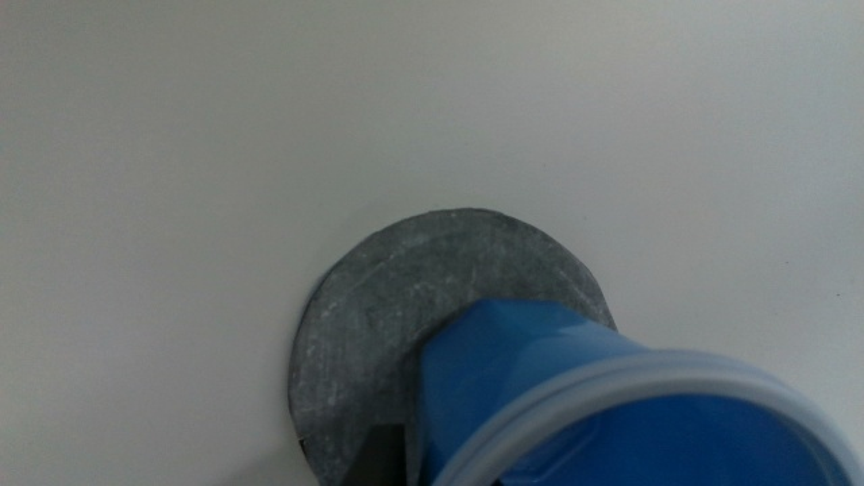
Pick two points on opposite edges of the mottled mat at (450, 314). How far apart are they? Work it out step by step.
True size ≈ 8.1 cm
Edge pixels: (298, 437), (548, 236)
Apparent size = √((548 − 298)² + (437 − 236)²) = 321 px
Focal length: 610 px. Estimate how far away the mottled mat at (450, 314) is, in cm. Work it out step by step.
Depth = focal length × true size / apparent size = 610 × 8.1 / 321 = 15.4 cm
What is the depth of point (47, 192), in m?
0.14
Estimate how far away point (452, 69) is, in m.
0.15
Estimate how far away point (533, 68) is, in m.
0.15
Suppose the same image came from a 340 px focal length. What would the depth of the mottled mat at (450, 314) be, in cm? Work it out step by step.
Depth = focal length × true size / apparent size = 340 × 8.1 / 321 = 8.6 cm
